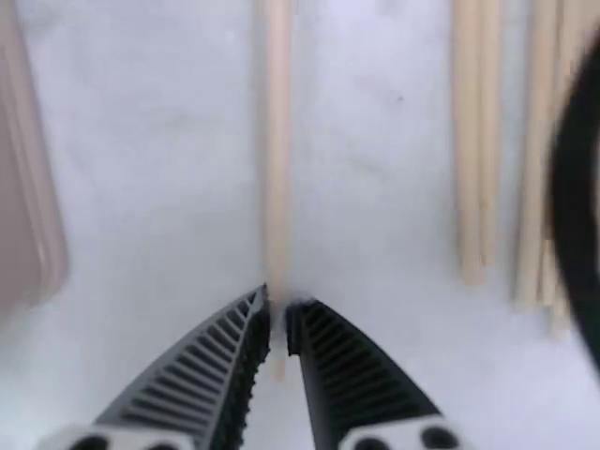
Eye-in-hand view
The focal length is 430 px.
**How far off is the beige wall at (28,187) from whoever took this picture in millimetres?**
123

**How far from the camera would you say the single chopstick at (277,141) is in millimetres?**
122

**Work out how far the spot at pixel (235,168) is from the camera's viewpoint. Report lengths in millimetres.**
128

**the depth at the spot at pixel (558,339) in millimetres?**
163

